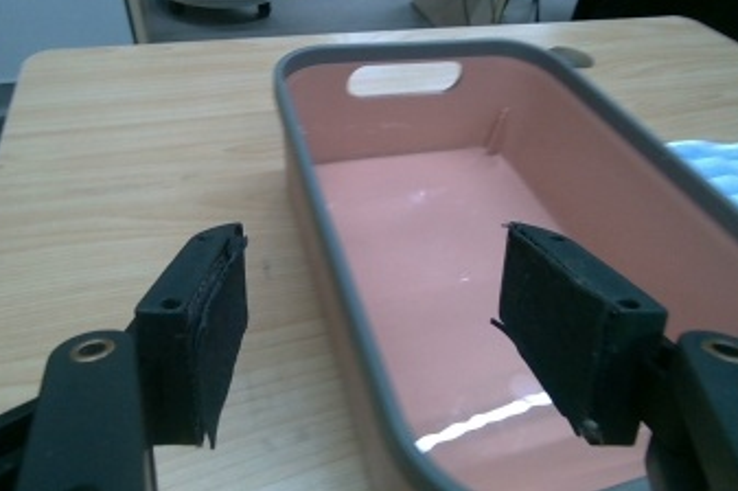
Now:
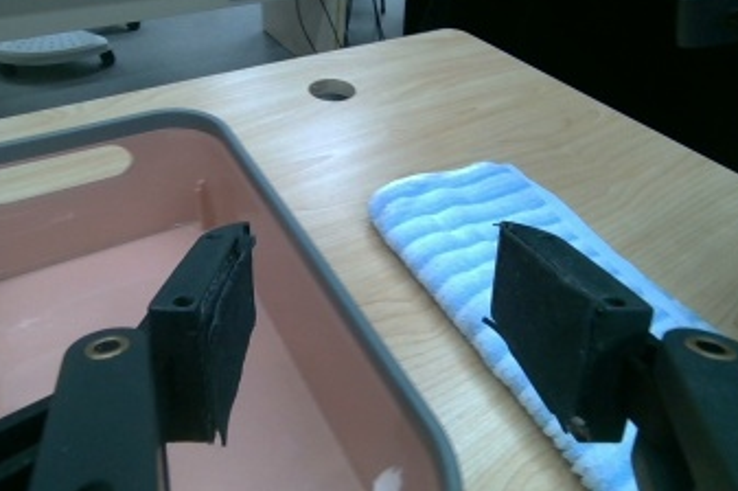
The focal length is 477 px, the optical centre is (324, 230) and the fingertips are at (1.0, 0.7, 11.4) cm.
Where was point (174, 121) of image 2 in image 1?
[507, 50]
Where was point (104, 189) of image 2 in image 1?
[429, 100]
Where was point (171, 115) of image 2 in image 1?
[510, 44]
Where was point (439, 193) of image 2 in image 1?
[712, 161]
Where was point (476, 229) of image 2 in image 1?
out of view
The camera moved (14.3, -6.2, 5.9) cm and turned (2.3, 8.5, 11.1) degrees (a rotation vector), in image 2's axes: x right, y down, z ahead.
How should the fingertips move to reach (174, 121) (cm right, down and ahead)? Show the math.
Same point in image 1: (507, 50)
Lens distortion: small
Corrected for the turn = (507, 50) rotated by (-2.3, -8.5, -11.1) degrees = (394, 54)
Disparity in x = 394 − 174 = 220 px
Pixels from centre = 394 − 324 = 70 px
Depth = (focal length × move right − pixels from centre × move ahead) ÷ disparity = (477 × 14.3 − 70 × 5.9) ÷ 220 = (6821.1 − 413) ÷ 220 = 6408.1 ÷ 220 = 29.1 cm
Right of the camera = (x − centre x) × depth ÷ focal length = (174 − 324) × 29.1 ÷ 477 = -9.2 cm
Down from the camera = (y − centre y) × depth ÷ focal length = (121 − 230) × 29.1 ÷ 477 = -6.6 cm
Offset = (right, down, depth) − fingertips = (-9.2, -6.6, 29.1) − (1.0, 0.7, 11.4) = (-10.2, -7.3, 17.7) cm
Between the fingers? no
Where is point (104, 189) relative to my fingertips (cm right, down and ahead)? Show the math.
Same point in image 1: (429, 100)
Lens distortion: small
Corrected for the turn = (429, 100) rotated by (-2.3, -8.5, -11.1) degrees = (332, 112)
Disparity in x = 332 − 104 = 228 px
Pixels from centre = 332 − 324 = 8 px
Depth = (focal length × move right − pixels from centre × move ahead) ÷ disparity = (477 × 14.3 − 8 × 5.9) ÷ 228 = (6821.1 − 47.2) ÷ 228 = 6773.9 ÷ 228 = 29.7 cm
Right of the camera = (x − centre x) × depth ÷ focal length = (104 − 324) × 29.7 ÷ 477 = -13.7 cm
Down from the camera = (y − centre y) × depth ÷ focal length = (189 − 230) × 29.7 ÷ 477 = -2.6 cm
Offset = (right, down, depth) − fingertips = (-13.7, -2.6, 29.7) − (1.0, 0.7, 11.4) = (-14.7, -3.3, 18.3) cm
Between the fingers? no
